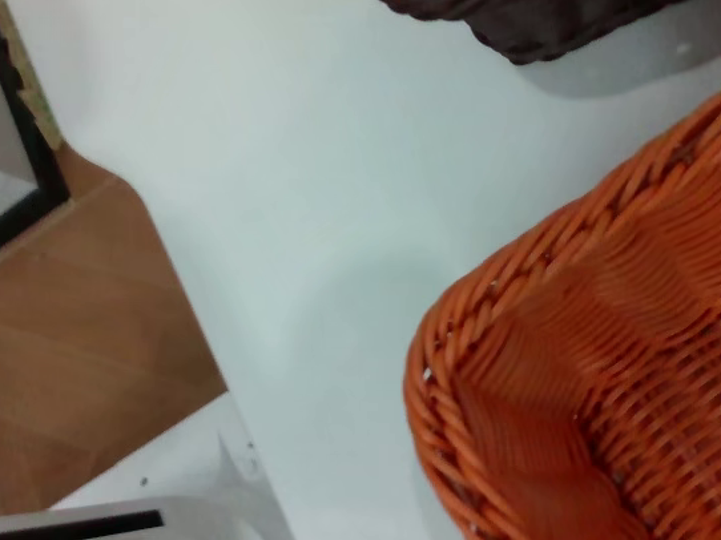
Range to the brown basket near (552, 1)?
25.3 centimeters
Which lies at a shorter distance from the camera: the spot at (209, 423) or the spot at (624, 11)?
The spot at (624, 11)
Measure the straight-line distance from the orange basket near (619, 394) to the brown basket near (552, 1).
13.3 centimeters
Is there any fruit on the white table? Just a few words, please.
No, none in view.
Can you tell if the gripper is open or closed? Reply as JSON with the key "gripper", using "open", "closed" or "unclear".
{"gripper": "unclear"}
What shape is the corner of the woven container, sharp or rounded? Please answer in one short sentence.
Its corner is rounded.
